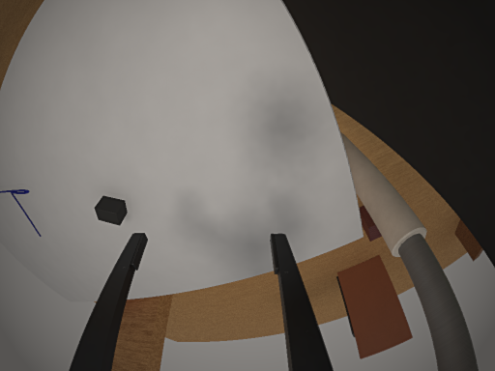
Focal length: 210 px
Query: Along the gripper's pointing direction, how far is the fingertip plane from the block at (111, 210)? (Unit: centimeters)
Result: 9.4
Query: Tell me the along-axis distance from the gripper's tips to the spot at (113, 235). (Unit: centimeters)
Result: 11.8
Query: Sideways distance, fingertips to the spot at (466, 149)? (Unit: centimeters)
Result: right: 34.5
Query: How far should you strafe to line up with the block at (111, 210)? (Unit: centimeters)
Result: left: 15.8
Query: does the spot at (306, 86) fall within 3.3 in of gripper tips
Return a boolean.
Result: False
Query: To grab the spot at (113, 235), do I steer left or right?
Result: left
